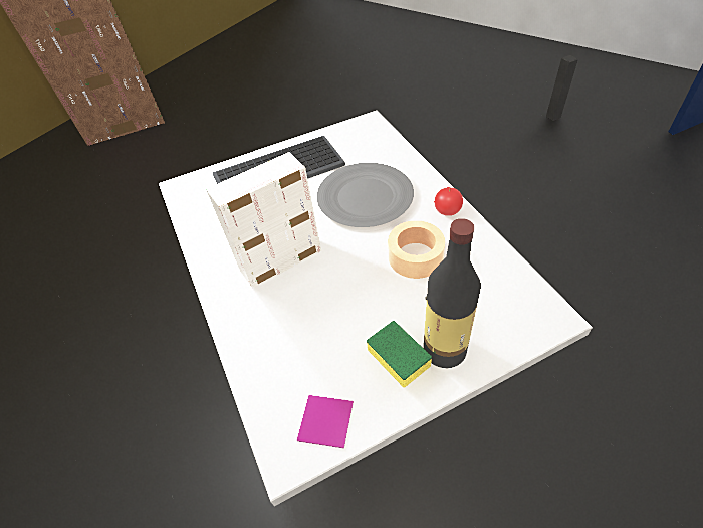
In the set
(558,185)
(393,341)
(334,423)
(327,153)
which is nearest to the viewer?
(334,423)

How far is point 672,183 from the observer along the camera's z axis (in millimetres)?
2133

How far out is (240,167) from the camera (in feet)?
3.816

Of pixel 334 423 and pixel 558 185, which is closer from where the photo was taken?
pixel 334 423

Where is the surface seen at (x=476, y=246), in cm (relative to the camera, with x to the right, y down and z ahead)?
(25.9, -3.5, 95.6)

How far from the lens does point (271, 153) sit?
119.1 centimetres

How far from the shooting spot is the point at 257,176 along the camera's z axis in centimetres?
81.2

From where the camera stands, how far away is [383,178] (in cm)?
111.0

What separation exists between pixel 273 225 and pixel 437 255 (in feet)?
1.023

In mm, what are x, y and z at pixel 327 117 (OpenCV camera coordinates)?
(-134, -841, 2708)

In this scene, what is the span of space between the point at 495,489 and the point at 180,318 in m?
1.296

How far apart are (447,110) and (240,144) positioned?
1.177 meters

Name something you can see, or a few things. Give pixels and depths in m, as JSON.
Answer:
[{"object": "box", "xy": [267, 217], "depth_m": 0.841}, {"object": "sponge", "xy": [399, 353], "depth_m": 0.773}, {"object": "bottle", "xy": [452, 300], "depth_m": 0.641}]

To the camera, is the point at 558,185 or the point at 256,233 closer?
the point at 256,233

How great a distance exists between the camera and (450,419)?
1502 mm

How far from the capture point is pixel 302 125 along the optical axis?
267.4 centimetres

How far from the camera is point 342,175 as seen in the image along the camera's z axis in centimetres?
112.2

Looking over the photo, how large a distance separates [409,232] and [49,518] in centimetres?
139.4
